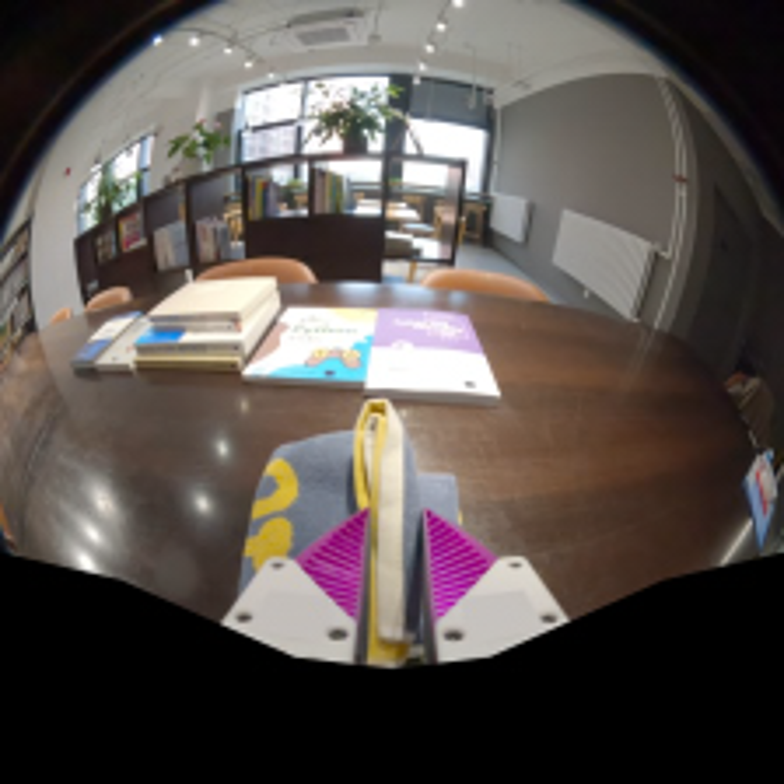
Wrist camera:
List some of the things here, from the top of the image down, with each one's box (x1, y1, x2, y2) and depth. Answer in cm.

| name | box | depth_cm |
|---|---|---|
| green potted plant | [284, 178, 304, 210] | 426.6 |
| white radiator | [490, 192, 532, 242] | 395.9 |
| white radiator | [553, 210, 654, 318] | 191.1 |
| orange chair | [196, 256, 318, 284] | 80.0 |
| orange chair | [424, 270, 550, 301] | 81.2 |
| stack of books | [133, 276, 280, 371] | 43.0 |
| purple book | [364, 308, 500, 406] | 47.4 |
| blue and yellow book | [242, 308, 378, 388] | 47.7 |

